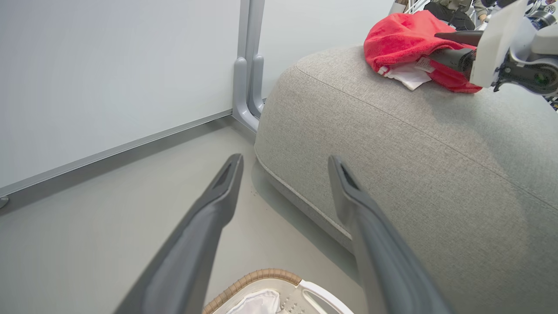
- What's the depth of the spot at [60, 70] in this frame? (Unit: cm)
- About 34.1 cm.
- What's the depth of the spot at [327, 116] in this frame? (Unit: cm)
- About 33.7 cm.
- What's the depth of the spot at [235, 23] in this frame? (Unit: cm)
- About 53.5 cm.
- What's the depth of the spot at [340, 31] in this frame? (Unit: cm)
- About 88.4 cm.
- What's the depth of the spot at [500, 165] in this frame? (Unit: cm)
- About 24.5 cm.
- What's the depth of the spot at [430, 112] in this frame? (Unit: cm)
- About 29.1 cm.
